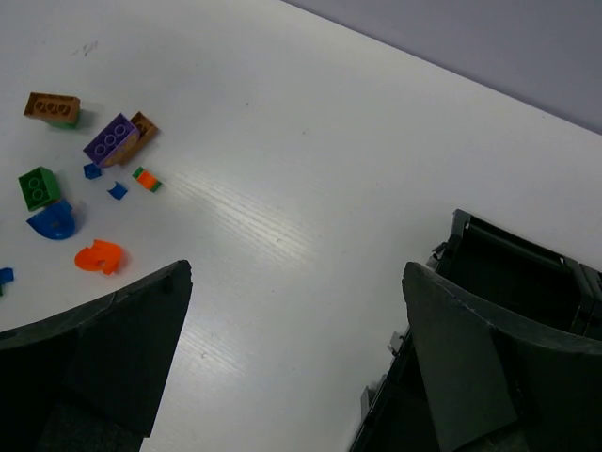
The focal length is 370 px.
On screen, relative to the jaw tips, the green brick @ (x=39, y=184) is higher.
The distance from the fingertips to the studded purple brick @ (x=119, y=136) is 37 cm.
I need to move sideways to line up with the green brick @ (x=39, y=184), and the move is 32 cm to the left.
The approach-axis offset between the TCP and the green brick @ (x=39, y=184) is 23 cm.
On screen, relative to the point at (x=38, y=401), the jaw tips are higher.
